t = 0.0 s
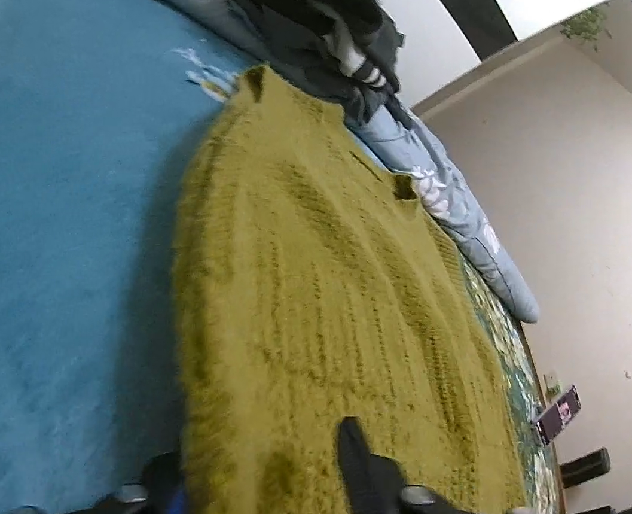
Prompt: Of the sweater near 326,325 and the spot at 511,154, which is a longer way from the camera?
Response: spot at 511,154

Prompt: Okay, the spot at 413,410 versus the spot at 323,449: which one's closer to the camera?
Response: spot at 323,449

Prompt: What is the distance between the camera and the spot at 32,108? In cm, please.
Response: 11.9

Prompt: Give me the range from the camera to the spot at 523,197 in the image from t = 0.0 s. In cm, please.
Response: 240.6

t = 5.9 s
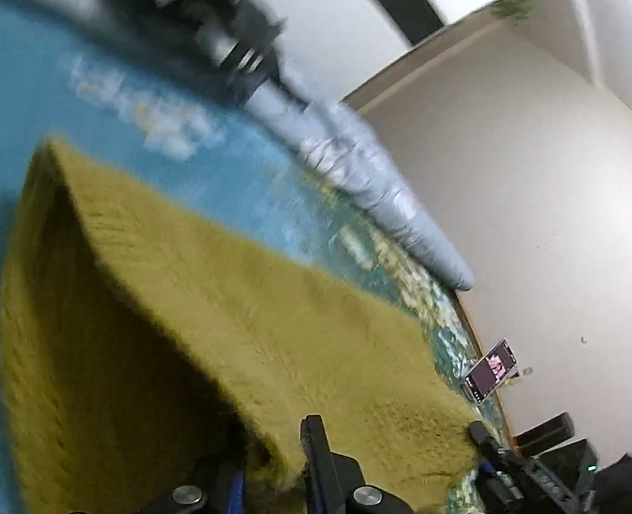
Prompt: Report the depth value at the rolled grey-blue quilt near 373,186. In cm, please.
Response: 78.1

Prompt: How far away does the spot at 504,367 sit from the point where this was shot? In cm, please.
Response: 73.2

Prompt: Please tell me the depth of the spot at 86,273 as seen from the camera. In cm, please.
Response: 15.0

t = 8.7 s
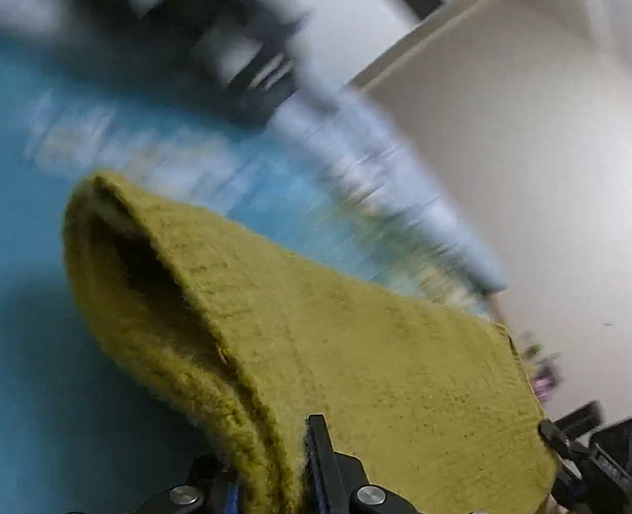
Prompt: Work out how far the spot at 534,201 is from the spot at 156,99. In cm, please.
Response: 239.6

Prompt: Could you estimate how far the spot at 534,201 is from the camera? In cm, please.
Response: 211.4

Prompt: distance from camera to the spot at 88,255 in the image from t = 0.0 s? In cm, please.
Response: 11.1

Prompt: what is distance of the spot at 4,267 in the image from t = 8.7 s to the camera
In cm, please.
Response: 14.3

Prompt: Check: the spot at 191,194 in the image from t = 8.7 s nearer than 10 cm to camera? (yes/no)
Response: No.

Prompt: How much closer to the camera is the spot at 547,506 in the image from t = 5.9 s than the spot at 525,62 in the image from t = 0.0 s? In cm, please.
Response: 257.3

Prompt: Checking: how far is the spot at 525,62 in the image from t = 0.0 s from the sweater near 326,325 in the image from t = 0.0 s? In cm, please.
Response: 390.6

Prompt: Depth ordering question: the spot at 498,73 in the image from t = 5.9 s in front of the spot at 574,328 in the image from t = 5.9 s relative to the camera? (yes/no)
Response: No.

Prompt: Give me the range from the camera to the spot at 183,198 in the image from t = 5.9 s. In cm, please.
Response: 31.4

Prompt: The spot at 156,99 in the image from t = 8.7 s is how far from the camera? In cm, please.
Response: 36.2

